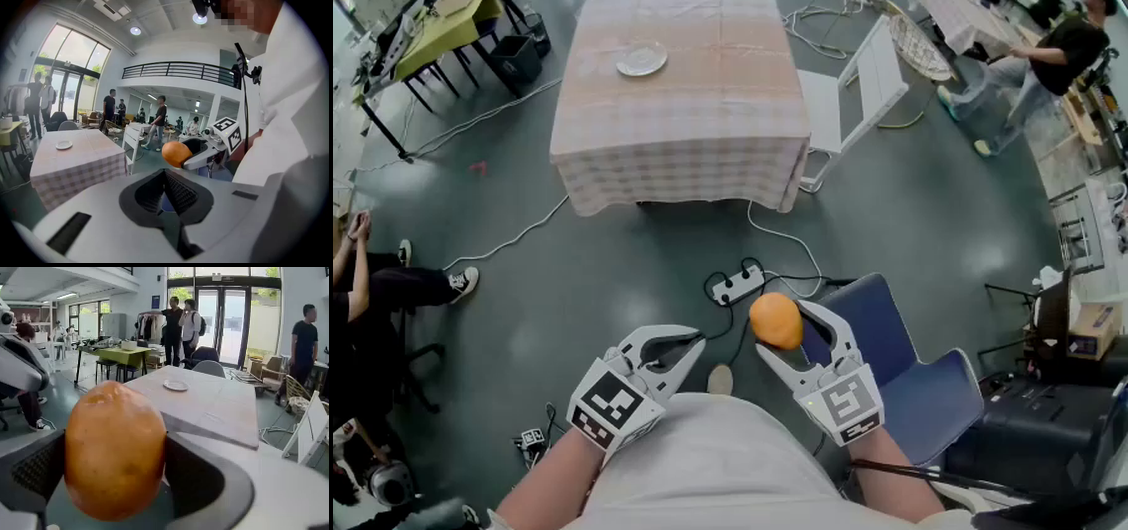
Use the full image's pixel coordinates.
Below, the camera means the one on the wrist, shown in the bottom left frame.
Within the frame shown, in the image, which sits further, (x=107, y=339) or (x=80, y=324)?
(x=80, y=324)

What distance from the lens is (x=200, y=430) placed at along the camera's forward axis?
23.45 inches

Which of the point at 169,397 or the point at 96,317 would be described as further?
the point at 96,317

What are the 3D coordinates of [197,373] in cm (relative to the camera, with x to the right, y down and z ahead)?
(26.1, -19.1, 120.1)

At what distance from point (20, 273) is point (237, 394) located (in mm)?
4806

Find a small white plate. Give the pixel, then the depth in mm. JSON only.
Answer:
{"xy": [174, 386], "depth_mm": 921}

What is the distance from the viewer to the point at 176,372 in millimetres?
1173

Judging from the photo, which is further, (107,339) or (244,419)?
(107,339)

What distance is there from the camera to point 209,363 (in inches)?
60.84

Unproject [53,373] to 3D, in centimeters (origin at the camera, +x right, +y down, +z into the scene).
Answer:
(-249.0, -47.6, 274.2)

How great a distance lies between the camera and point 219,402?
0.813 m

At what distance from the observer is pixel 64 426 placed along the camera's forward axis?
1.456 meters

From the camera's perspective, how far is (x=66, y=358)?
3962mm

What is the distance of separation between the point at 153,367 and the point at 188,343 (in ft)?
4.481

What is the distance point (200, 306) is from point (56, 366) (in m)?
4.716

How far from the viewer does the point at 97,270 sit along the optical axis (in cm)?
262.3

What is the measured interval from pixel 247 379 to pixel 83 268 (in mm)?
4718

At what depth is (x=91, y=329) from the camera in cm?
532.8
